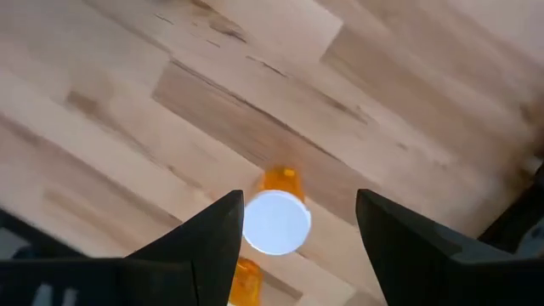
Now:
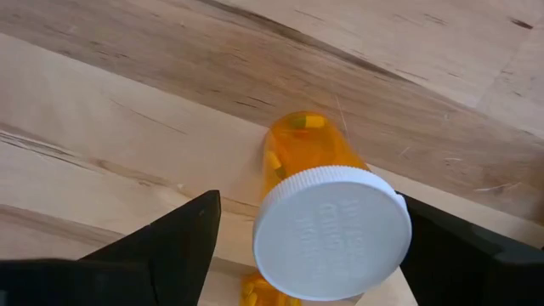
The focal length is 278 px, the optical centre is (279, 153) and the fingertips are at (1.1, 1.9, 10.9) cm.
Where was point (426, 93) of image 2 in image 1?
[353, 171]
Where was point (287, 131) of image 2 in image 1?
[274, 175]
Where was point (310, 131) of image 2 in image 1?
[286, 177]
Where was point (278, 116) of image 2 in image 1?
[270, 165]
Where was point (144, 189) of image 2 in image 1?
[188, 188]
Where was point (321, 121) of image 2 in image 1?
[292, 173]
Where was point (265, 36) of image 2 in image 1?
[270, 124]
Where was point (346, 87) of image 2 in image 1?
[308, 158]
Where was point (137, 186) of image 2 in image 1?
[185, 186]
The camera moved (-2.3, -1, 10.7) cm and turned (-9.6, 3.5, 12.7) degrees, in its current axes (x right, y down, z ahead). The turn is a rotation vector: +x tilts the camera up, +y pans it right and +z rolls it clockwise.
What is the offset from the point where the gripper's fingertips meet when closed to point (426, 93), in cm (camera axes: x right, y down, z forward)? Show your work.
Match in image 1: (353, 171)
Lens distortion: small
Corrected for the turn = (353, 171) rotated by (9.6, -3.5, -12.7) degrees = (333, 110)
Shift in x = 333 - 426 = -93 px
Pixels from centre = 333 - 279 = 54 px
Depth = (focal length * move right - pixels from centre * move ahead) / shift = (278 * (-2.3) - 54 * 10.7) / (-93) = (-639.4 - 577.8) / (-93) = -1217.2 / (-93) = 13.1 cm
Right of the camera = (x - centre x) * depth / focal length = (426 - 279) * 13.1 / 278 = 6.9 cm
Down from the camera = (y - centre y) * depth / focal length = (93 - 153) * 13.1 / 278 = -2.8 cm
Offset = (right, down, depth) - fingertips = (6.9, -2.8, 13.1) - (1.1, 1.9, 10.9) = (5.8, -4.7, 2.2) cm
Between the fingers? no
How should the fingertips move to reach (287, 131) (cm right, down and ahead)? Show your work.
Match in image 1: (274, 175)
Lens distortion: small
Corrected for the turn = (274, 175) rotated by (9.6, -3.5, -12.7) degrees = (257, 131)
Shift in x = 257 - 287 = -30 px
Pixels from centre = 257 - 279 = -22 px
Depth = (focal length * move right - pixels from centre * move ahead) / shift = (278 * (-2.3) - (-22) * 10.7) / (-30) = (-639.4 - (-235.4)) / (-30) = -404 / (-30) = 13.5 cm
Right of the camera = (x - centre x) * depth / focal length = (287 - 279) * 13.5 / 278 = 0.4 cm
Down from the camera = (y - centre y) * depth / focal length = (131 - 153) * 13.5 / 278 = -1.1 cm
Offset = (right, down, depth) - fingertips = (0.4, -1.1, 13.5) - (1.1, 1.9, 10.9) = (-0.7, -3.0, 2.6) cm
Between the fingers? no
